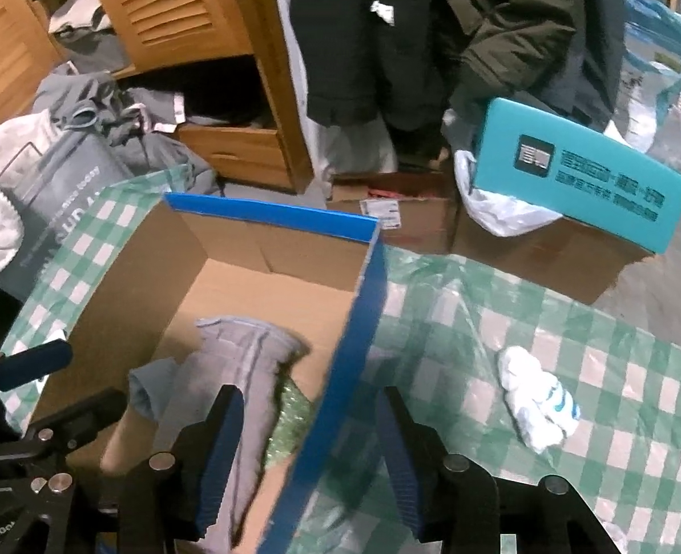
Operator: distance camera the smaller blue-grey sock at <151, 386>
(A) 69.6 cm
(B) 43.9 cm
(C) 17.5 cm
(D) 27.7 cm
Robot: D
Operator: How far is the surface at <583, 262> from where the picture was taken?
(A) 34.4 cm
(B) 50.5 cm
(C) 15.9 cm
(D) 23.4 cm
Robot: B
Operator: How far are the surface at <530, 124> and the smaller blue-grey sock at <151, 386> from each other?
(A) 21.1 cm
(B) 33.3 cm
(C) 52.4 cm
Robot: C
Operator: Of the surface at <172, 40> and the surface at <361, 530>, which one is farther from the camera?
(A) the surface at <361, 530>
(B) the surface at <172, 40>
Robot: B
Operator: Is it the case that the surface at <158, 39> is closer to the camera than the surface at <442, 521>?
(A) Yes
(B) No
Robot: B
